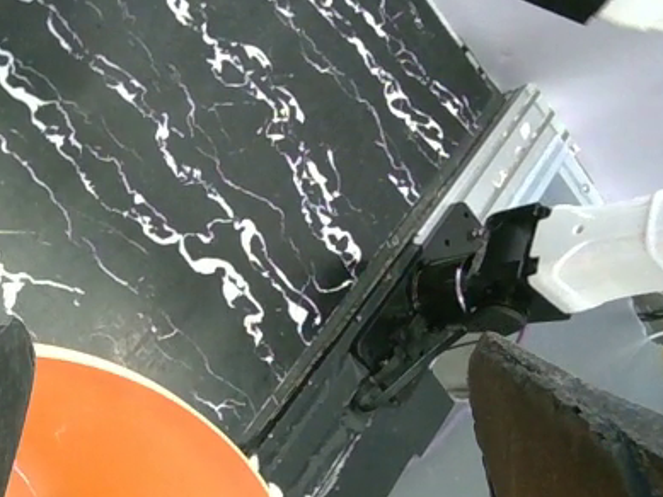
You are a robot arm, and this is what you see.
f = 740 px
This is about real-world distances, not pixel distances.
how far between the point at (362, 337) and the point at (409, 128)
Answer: 8.2 inches
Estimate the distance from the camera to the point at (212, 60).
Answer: 22.7 inches
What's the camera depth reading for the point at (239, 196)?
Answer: 22.4 inches
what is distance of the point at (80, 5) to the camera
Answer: 20.2 inches
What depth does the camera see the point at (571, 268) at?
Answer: 20.3 inches
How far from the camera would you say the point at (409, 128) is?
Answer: 27.5 inches
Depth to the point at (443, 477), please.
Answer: 25.5 inches
